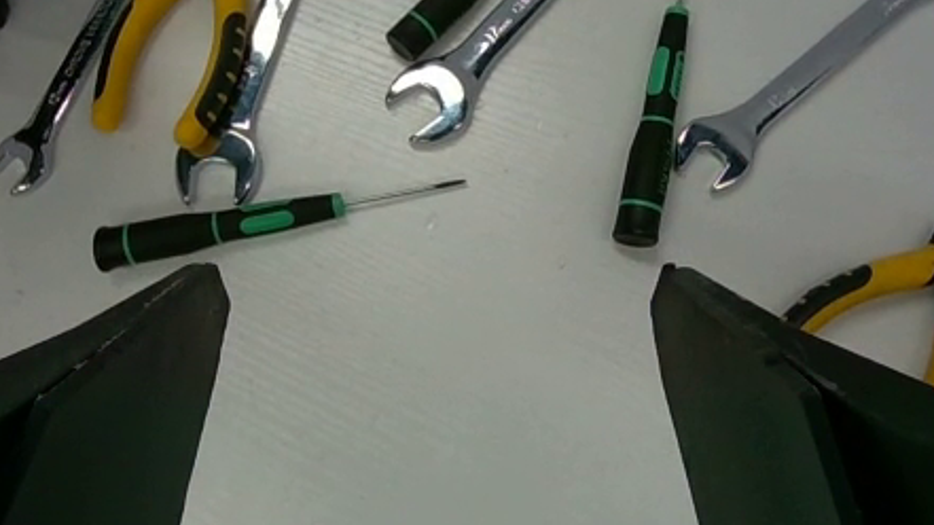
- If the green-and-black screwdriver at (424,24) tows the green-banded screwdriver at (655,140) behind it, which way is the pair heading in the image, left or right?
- left
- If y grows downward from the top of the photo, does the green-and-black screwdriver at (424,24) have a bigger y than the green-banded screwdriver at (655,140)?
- no
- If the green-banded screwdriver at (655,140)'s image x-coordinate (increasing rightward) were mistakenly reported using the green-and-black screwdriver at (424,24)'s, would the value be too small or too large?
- too small
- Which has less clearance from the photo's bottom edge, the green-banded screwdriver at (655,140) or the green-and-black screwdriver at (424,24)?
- the green-banded screwdriver
